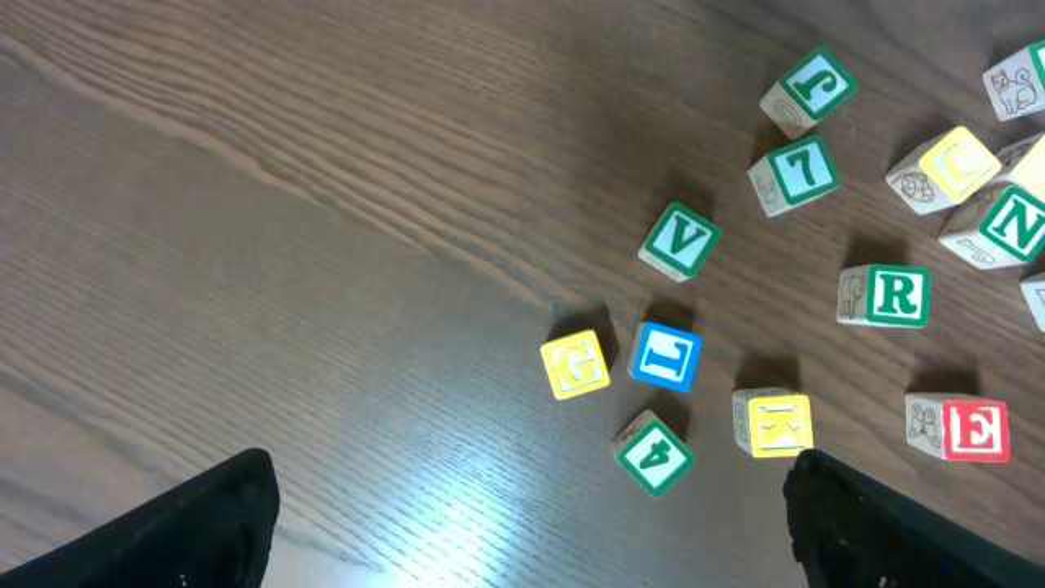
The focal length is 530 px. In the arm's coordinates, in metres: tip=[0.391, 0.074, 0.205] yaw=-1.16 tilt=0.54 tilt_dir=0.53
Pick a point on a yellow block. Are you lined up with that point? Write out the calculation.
Yellow block: at (572, 353)
Going straight down, the gripper lands at: (548, 386)
Gap right in the picture ≈ 0.013 m
Gap up in the picture ≈ 0.017 m
Picture right, in the arm's axes = (cos(yaw), sin(yaw)) = (cos(-1.16), sin(-1.16)) = (0.399, -0.917)
Picture up, in the arm's axes = (-sin(yaw), cos(yaw)) = (0.917, 0.399)
Move = gap right × picture right + gap up × picture up = 0.013 × (0.399, -0.917) + 0.017 × (0.917, 0.399) = (0.021, -0.005) m
New position = tip + move = (0.391, 0.074) + (0.021, -0.005) = (0.412, 0.069) m
Distance to move = √(0.021² + (-0.005)²) = 0.022 m
Lined up (within 0.02 m)? 0.022 ≥ 0.02, so no
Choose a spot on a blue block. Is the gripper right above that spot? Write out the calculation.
Blue block: at (665, 353)
Going straight down, the gripper lands at: (548, 386)
Gap right in the picture ≈ 0.060 m
Gap up in the picture ≈ 0.018 m
Picture right, in the arm's axes = (cos(yaw), sin(yaw)) = (cos(-1.16), sin(-1.16)) = (0.399, -0.917)
Picture up, in the arm's axes = (-sin(yaw), cos(yaw)) = (0.917, 0.399)
Move = gap right × picture right + gap up × picture up = 0.060 × (0.399, -0.917) + 0.018 × (0.917, 0.399) = (0.040, -0.048) m
New position = tip + move = (0.391, 0.074) + (0.040, -0.048) = (0.431, 0.026) m
Distance to move = √(0.040² + (-0.048)²) = 0.062 m
Lined up (within 0.02 m)? 0.062 ≥ 0.02, so no
